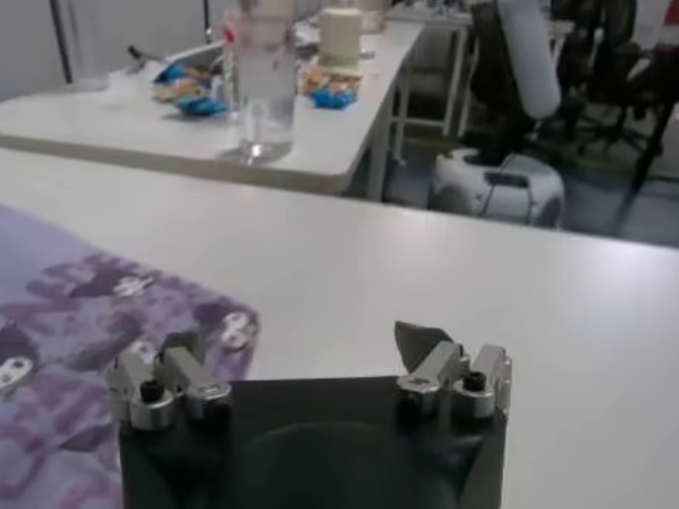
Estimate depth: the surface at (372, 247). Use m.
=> 0.422 m
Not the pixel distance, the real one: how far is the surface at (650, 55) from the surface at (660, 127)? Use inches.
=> 30.8 in
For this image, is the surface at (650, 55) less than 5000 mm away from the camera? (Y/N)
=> Y
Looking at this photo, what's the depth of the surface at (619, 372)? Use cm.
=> 31.0 cm
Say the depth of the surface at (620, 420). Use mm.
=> 275 mm
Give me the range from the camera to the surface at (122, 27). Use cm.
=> 210.7 cm
